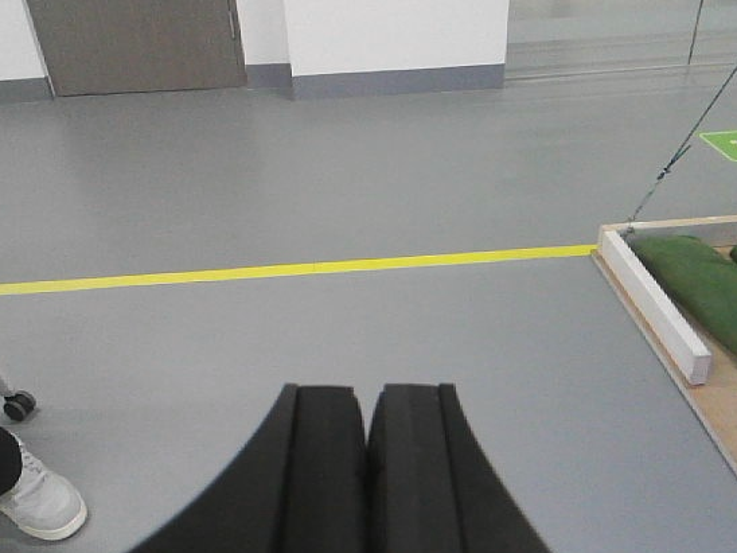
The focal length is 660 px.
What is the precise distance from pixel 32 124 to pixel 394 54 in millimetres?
1585

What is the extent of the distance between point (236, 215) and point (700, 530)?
1491mm

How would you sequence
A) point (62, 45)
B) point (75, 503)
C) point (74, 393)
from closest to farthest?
1. point (75, 503)
2. point (74, 393)
3. point (62, 45)

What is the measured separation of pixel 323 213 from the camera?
2057 mm

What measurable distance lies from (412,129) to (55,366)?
159.0 centimetres

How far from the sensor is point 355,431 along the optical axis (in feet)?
0.384

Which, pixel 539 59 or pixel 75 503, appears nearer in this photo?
pixel 75 503

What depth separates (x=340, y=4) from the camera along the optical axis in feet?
9.029

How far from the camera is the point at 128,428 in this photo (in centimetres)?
134.4

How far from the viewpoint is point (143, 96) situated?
311.9 centimetres

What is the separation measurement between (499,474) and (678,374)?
0.456 meters

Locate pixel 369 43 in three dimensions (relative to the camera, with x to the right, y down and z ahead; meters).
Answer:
(0.002, -0.998, 2.838)

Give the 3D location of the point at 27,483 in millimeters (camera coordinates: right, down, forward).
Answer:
(-551, 335, 1095)

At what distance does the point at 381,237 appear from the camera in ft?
6.291

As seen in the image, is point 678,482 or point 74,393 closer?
point 678,482

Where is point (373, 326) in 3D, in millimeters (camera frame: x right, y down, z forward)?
(10, 118, 1572)

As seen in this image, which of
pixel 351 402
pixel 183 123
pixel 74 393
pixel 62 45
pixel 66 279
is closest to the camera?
pixel 351 402

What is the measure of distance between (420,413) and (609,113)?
9.041ft

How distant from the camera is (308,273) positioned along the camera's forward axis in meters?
1.775

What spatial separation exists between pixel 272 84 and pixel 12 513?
7.911ft

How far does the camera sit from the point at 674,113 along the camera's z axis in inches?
101.74

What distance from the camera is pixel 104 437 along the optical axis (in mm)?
1326
